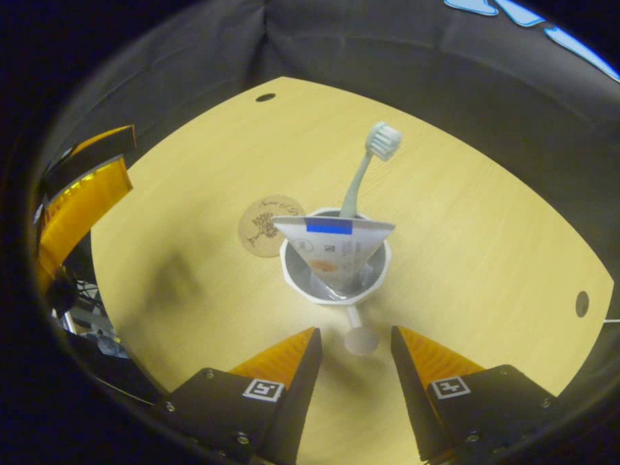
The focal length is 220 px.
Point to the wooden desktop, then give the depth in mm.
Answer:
[479, 256], 228 mm

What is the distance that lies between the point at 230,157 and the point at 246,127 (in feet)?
0.36

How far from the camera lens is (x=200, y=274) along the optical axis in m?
0.29

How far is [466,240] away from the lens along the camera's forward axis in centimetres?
24.3

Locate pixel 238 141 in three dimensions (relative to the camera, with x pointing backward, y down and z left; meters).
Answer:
(-0.418, -0.216, 0.163)

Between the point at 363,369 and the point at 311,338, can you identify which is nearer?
the point at 311,338

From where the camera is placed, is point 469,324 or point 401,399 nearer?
point 401,399

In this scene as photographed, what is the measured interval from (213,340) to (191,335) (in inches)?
1.70

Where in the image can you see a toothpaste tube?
(332,246)

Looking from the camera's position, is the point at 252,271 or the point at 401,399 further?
the point at 252,271

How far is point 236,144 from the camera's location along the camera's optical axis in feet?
1.36

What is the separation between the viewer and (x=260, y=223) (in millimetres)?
313

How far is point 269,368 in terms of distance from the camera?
0.306 feet

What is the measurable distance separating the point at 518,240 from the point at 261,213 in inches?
15.65

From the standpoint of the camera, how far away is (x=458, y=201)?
0.27 meters

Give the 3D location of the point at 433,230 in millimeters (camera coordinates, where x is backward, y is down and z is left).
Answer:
(-261, -4, -164)

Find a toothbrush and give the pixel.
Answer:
(383, 140)

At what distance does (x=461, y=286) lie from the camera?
218mm

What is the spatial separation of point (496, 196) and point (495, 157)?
143mm

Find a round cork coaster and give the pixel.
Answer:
[268, 217]

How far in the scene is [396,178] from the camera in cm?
31.1

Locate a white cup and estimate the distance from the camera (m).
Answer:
(293,279), 0.174 m
